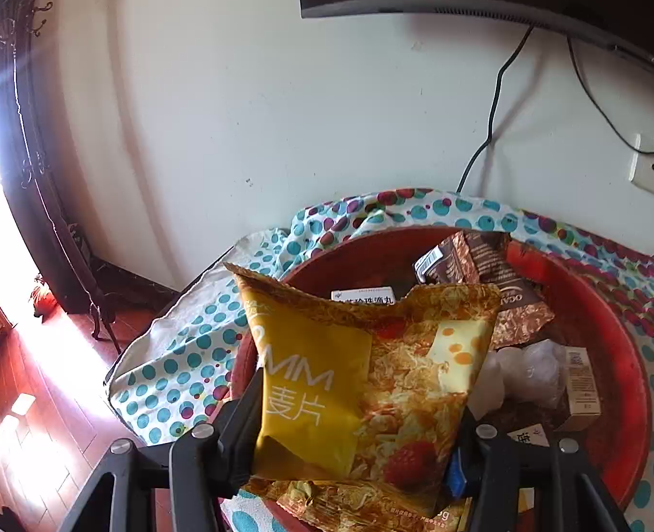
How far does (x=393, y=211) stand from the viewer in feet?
1.369

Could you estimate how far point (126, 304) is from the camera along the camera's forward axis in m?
1.220

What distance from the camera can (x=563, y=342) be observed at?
201 mm

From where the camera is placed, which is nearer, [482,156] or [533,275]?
[533,275]

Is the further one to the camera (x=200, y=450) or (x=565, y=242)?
(x=565, y=242)

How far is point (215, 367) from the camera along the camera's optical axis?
0.405 meters

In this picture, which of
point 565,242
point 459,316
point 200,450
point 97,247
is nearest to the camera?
point 200,450

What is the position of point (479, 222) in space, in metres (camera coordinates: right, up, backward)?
(0.211, 0.065, -0.371)

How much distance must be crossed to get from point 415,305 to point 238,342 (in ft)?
1.319

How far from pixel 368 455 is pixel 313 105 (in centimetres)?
52.9

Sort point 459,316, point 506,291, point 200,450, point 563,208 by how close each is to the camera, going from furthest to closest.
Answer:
point 563,208 > point 506,291 > point 459,316 > point 200,450

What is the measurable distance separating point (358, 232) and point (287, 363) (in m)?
0.314

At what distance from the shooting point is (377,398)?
0.254 feet

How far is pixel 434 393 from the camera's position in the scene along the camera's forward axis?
0.074 meters

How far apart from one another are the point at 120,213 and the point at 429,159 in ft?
4.068

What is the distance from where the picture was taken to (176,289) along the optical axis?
115.9 centimetres

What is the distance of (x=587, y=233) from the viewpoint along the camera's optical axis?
30.6cm

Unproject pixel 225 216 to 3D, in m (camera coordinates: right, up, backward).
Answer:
(-0.266, 0.133, -0.742)

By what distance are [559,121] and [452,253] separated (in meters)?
0.322

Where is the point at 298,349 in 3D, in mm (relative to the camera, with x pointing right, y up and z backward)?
(-8, -24, -84)

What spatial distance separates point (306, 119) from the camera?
497mm

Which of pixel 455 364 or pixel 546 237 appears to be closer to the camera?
pixel 455 364

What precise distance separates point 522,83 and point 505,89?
30mm
